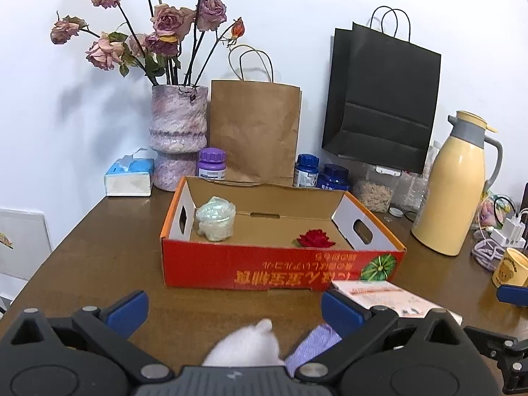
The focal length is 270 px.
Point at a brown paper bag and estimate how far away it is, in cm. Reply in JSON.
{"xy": [254, 124], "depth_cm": 56.7}
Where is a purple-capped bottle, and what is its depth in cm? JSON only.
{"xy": [211, 159], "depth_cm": 55.4}
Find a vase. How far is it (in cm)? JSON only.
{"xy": [179, 108], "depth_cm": 50.2}
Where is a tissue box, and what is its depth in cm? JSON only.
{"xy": [128, 176], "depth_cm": 53.3}
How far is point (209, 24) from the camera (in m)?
0.381
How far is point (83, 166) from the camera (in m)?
0.682
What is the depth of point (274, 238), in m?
0.458
